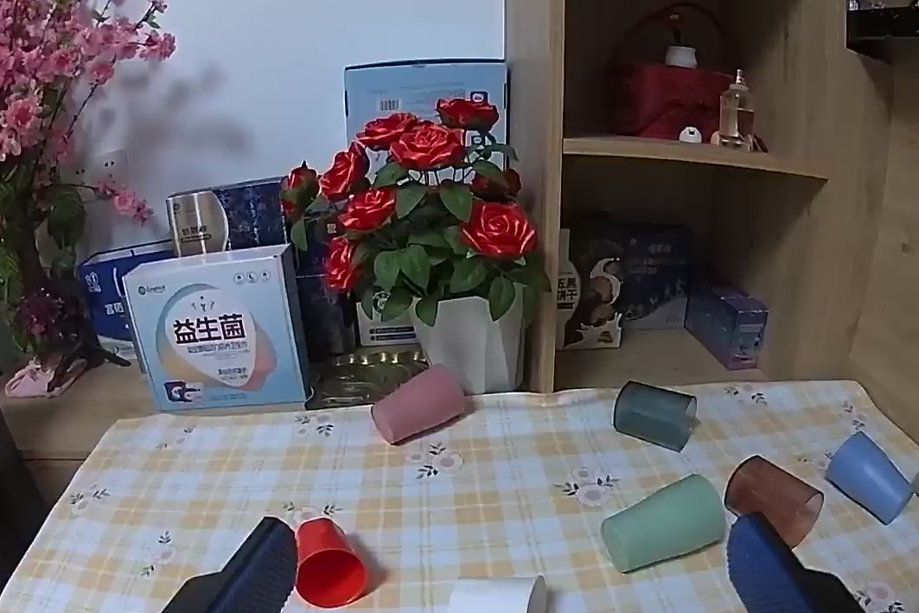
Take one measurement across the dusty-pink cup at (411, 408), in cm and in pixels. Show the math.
Actual size ≈ 11.8 cm
Edges: (375, 426), (460, 384)
Apparent size = √((460 - 375)² + (426 - 384)²) = 95 px
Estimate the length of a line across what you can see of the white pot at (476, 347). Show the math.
Actual size ≈ 13.4 cm
Edges: (423, 352), (521, 339)
Apparent size = √((521 - 423)² + (352 - 339)²) = 99 px
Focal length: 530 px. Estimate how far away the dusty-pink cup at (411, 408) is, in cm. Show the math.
Depth = focal length × actual size / apparent size = 530 × 11.8 / 95 = 65.8 cm
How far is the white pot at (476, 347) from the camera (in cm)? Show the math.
Depth = focal length × actual size / apparent size = 530 × 13.4 / 99 = 71.7 cm
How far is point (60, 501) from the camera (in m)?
0.49
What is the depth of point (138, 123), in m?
0.78
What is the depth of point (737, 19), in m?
0.77
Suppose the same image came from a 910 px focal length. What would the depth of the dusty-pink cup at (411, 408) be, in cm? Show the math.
Depth = focal length × actual size / apparent size = 910 × 11.8 / 95 = 113.0 cm
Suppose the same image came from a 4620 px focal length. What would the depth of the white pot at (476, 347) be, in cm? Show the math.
Depth = focal length × actual size / apparent size = 4620 × 13.4 / 99 = 625.3 cm
